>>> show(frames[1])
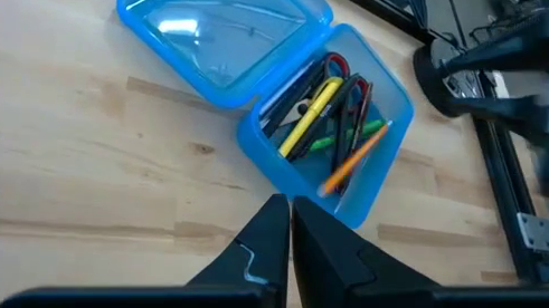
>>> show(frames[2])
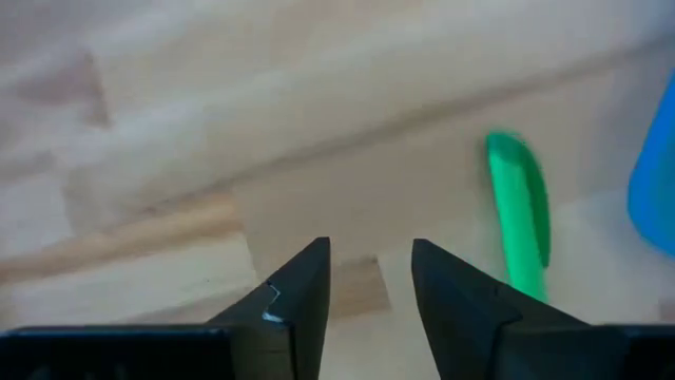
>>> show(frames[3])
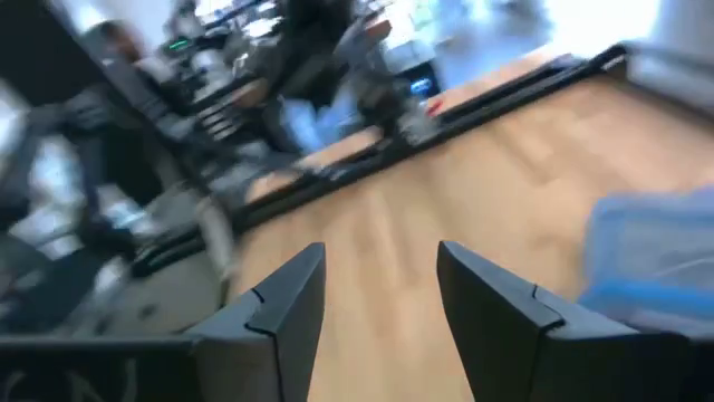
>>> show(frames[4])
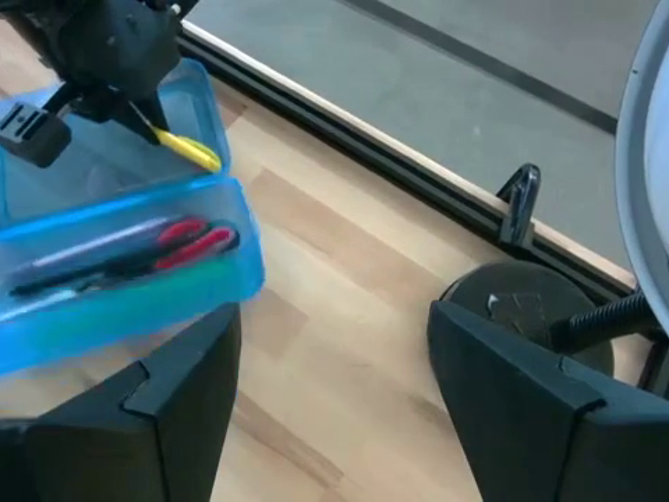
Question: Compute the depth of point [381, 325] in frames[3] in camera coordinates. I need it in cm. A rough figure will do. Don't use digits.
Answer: forty-seven centimetres

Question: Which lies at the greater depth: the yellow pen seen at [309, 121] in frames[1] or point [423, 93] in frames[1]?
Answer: point [423, 93] in frames[1]

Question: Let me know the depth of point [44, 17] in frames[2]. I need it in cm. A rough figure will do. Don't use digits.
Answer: sixteen centimetres

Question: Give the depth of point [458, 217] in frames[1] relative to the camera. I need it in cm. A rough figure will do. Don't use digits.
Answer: forty-nine centimetres

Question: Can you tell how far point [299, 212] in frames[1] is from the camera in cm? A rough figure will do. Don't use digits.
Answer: nine centimetres

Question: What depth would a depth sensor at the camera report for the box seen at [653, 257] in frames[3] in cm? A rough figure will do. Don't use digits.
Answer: thirty-nine centimetres

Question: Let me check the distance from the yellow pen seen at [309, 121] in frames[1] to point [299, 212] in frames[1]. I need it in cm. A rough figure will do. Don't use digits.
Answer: twenty-seven centimetres

